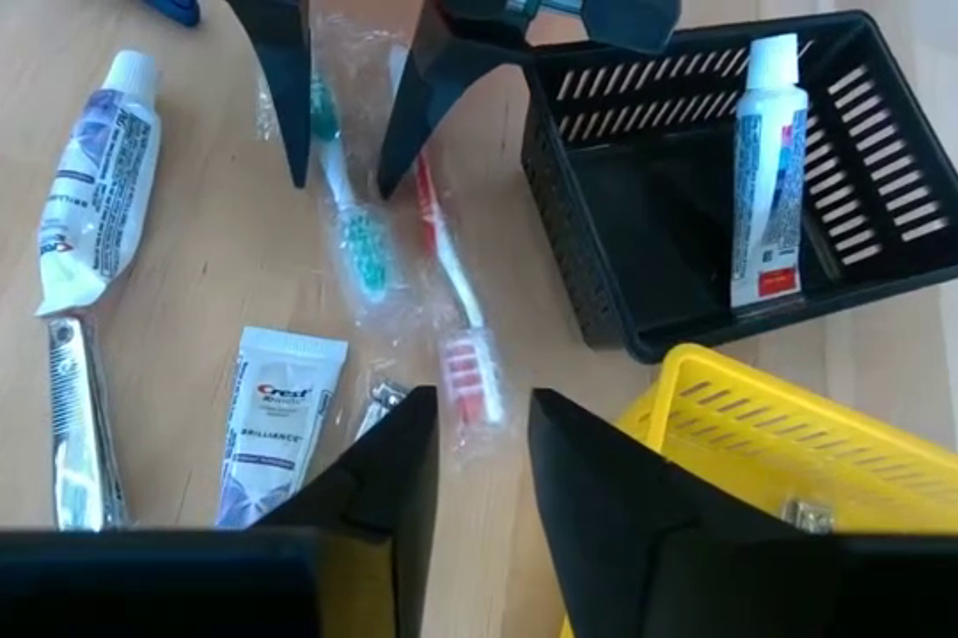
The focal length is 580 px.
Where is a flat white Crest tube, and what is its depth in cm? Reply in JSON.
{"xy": [275, 417], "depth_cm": 18.7}
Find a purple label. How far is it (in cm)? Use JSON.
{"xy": [102, 169], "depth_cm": 18.9}
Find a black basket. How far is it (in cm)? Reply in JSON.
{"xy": [864, 211], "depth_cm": 23.8}
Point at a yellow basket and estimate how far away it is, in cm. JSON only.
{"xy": [793, 461], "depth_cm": 19.9}
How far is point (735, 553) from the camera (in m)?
0.048
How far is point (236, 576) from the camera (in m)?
0.033
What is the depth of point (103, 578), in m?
0.033
